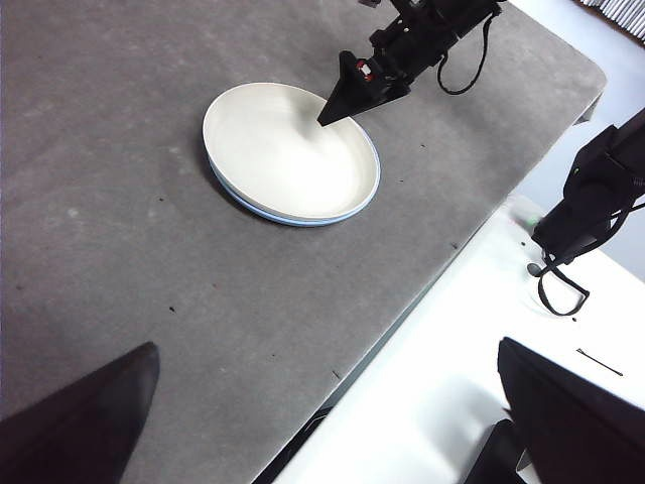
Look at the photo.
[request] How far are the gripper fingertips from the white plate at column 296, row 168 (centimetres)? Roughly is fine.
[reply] From the end effector fingertips to the white plate at column 296, row 168 it is 43 centimetres.
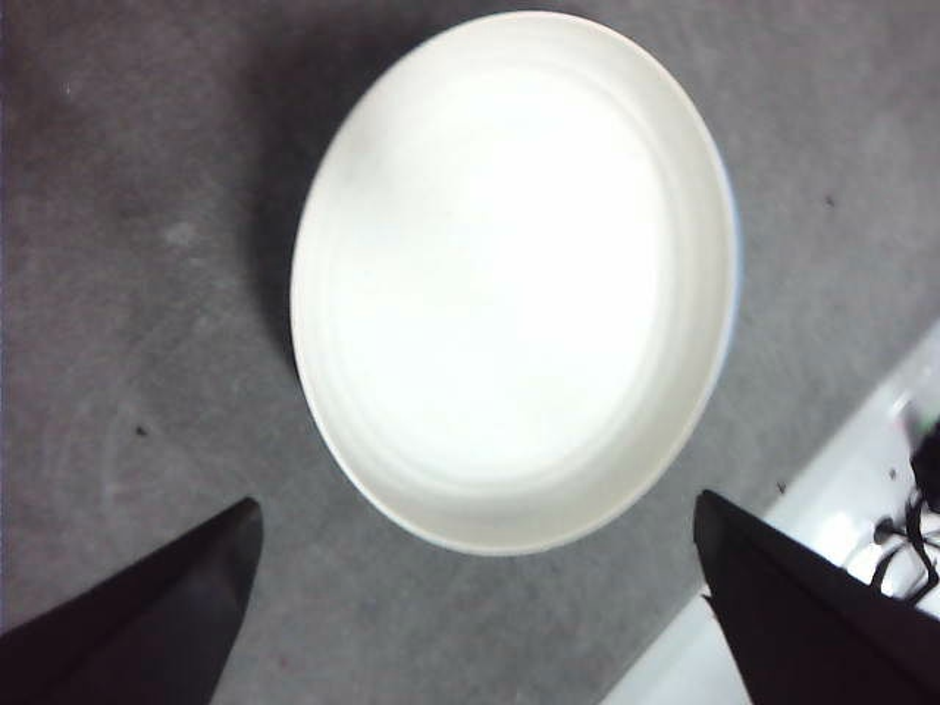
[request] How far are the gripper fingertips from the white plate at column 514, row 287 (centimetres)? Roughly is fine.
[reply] From the end effector fingertips to the white plate at column 514, row 287 it is 17 centimetres.
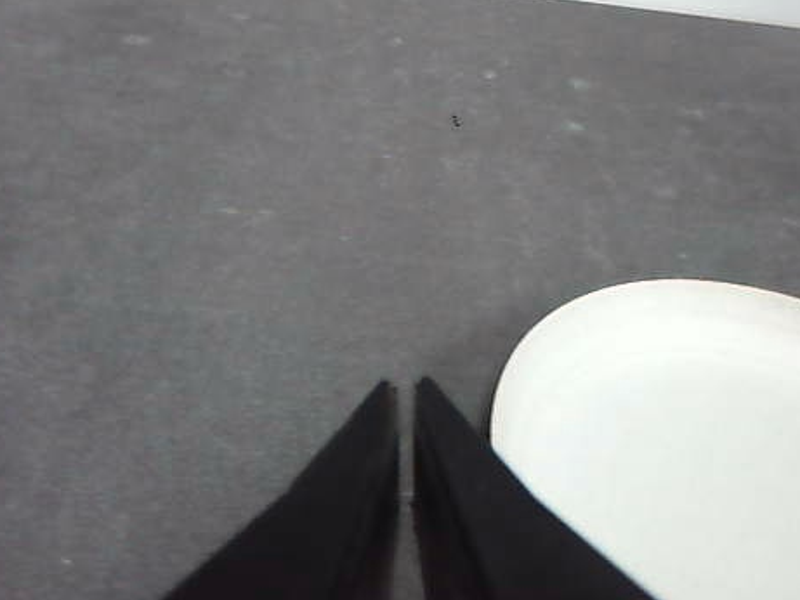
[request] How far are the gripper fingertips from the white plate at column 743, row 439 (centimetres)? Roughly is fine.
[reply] From the end effector fingertips to the white plate at column 743, row 439 it is 22 centimetres.
